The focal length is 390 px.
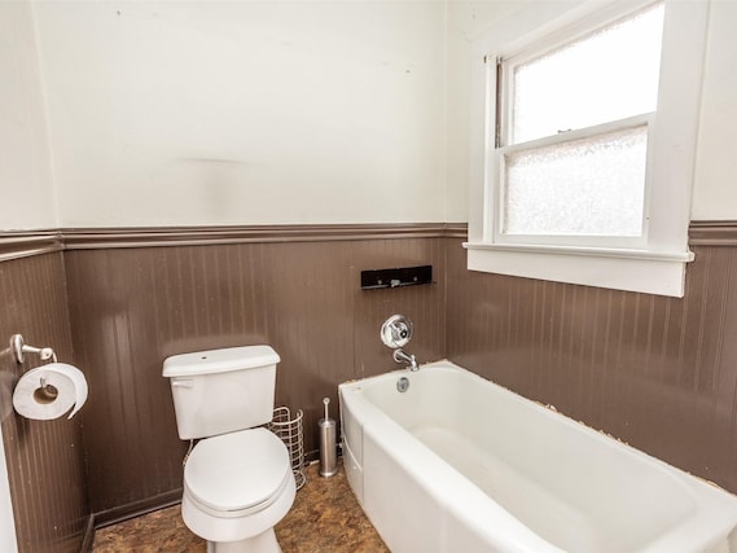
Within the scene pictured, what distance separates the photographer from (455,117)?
2.09 metres

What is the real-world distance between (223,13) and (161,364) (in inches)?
59.9

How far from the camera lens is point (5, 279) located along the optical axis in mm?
1007

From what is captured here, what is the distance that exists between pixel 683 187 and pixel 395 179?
4.19 feet

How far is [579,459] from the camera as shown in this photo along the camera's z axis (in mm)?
1512

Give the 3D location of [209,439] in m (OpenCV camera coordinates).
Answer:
(-0.64, 0.66, 1.58)

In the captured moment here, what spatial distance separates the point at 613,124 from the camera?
1.39 m

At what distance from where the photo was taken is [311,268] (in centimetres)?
194

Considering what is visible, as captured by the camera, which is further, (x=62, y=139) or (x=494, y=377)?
(x=494, y=377)

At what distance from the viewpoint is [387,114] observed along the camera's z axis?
2023 mm

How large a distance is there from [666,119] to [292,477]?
1.76m

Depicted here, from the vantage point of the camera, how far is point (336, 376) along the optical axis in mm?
2066

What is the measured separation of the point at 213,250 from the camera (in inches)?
68.6

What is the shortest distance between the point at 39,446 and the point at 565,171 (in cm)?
210

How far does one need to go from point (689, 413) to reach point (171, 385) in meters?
1.91

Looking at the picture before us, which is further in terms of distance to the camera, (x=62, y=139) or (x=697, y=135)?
(x=62, y=139)

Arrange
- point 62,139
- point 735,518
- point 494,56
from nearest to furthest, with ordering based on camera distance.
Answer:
point 735,518 < point 62,139 < point 494,56

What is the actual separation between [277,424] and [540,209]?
1.64 metres

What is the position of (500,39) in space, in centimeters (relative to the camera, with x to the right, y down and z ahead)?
(61, -110, 176)

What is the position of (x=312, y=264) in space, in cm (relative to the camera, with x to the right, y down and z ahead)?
(-28, -6, 195)

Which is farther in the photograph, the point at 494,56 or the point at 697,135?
the point at 494,56

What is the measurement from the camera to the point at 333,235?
6.44ft

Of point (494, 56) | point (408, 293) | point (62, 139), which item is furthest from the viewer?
point (408, 293)
